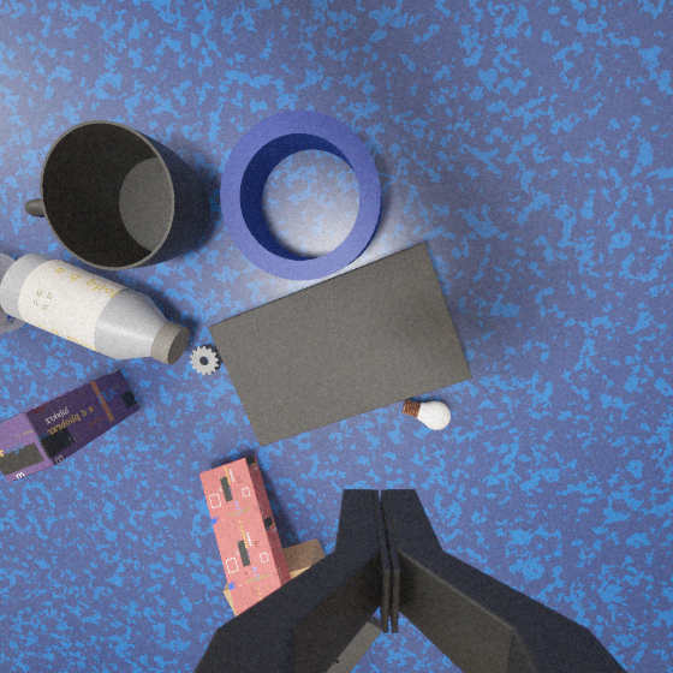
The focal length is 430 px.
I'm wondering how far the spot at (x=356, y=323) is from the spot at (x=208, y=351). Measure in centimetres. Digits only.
12
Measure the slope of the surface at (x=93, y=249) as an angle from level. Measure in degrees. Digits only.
88
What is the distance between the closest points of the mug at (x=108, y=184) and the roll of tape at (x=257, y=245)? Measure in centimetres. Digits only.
2
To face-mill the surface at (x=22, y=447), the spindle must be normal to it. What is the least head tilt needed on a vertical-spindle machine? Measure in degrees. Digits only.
0
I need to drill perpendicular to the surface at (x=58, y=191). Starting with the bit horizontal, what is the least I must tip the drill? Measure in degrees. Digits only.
1
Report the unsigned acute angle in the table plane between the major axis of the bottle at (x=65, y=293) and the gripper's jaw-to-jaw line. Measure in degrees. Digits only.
21
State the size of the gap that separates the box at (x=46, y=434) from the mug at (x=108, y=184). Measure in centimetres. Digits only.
10
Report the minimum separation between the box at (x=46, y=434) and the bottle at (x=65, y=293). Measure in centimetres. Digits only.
2
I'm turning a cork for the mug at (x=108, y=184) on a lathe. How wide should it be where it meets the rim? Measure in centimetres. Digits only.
8
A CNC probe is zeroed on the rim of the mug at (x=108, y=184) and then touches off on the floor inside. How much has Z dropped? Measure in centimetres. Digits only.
7
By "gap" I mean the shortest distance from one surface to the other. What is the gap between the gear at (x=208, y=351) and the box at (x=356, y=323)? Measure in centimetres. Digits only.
1
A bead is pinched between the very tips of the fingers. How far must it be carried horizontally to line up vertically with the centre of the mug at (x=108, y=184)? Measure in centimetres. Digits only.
19
